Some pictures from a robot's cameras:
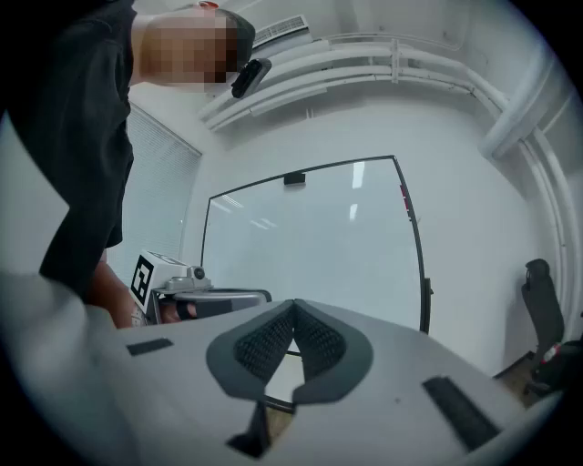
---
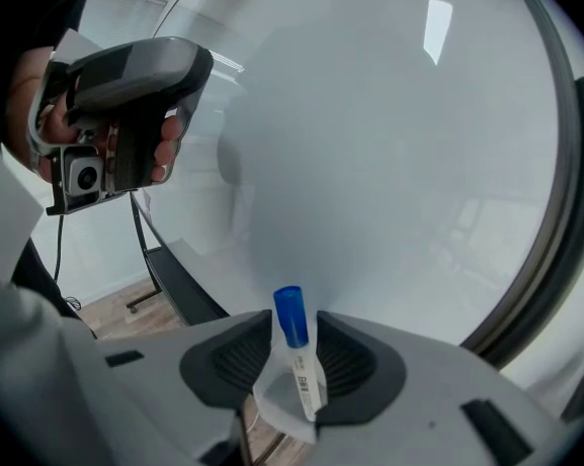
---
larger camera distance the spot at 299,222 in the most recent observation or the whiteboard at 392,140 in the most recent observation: the spot at 299,222 in the most recent observation
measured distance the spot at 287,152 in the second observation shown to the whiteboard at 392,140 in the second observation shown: 2.7 inches
